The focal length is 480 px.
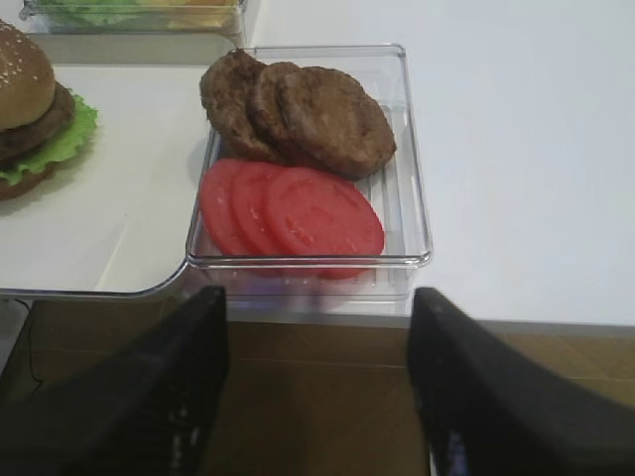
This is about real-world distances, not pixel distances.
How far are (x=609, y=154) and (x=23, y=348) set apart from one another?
123.1 centimetres

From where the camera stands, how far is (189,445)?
91mm

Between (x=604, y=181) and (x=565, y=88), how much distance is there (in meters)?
0.100

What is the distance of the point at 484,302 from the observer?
0.949 ft

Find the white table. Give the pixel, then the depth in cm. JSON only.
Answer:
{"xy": [516, 149], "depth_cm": 35.9}

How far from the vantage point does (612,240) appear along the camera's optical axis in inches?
12.27

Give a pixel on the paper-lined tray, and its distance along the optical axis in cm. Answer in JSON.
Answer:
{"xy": [100, 239], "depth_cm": 32.6}

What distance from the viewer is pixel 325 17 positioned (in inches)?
18.55

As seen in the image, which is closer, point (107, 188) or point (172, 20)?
point (107, 188)

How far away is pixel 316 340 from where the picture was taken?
109.5cm

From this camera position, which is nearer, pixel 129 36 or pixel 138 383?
pixel 138 383

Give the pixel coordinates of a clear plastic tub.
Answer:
(412, 212)

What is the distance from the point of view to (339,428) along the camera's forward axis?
1003 mm

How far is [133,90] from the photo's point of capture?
415 mm

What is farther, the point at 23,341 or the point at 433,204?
the point at 23,341

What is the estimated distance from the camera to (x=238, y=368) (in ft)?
3.565

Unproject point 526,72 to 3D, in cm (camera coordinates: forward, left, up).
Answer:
(41.1, -17.3, 12.7)

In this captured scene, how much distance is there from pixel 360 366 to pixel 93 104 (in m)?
0.822

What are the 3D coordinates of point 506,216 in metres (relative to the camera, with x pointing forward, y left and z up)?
(0.325, -0.124, 0.004)

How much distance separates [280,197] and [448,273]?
11.5 cm
